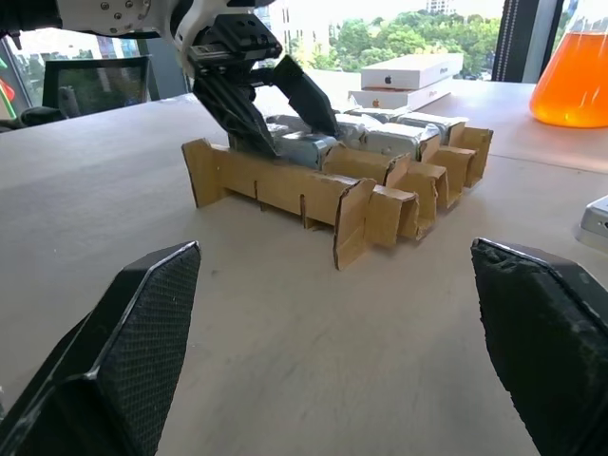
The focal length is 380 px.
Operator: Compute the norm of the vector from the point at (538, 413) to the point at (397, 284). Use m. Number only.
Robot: 0.125
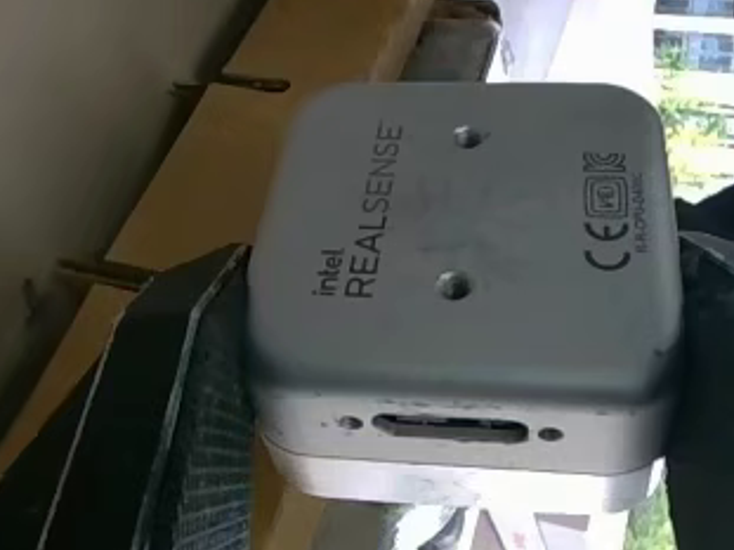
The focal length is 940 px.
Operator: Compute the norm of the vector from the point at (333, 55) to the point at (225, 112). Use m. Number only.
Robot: 0.024
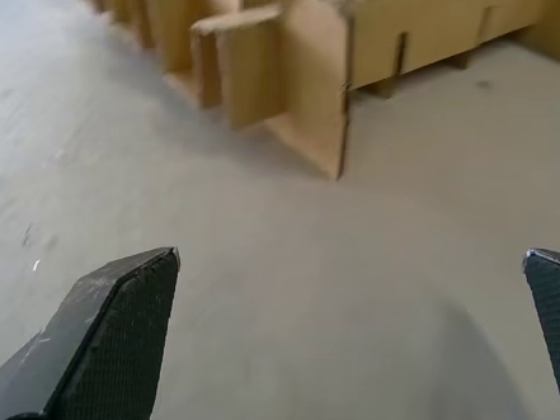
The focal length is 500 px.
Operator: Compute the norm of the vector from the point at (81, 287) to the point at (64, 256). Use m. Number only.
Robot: 0.044
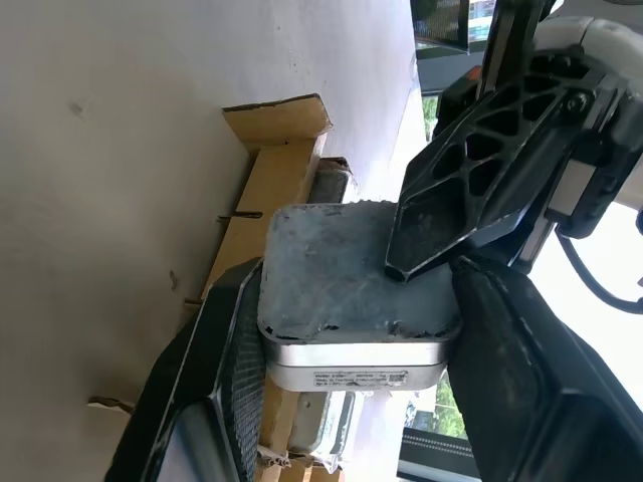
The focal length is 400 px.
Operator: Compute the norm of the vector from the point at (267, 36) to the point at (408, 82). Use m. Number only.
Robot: 0.377
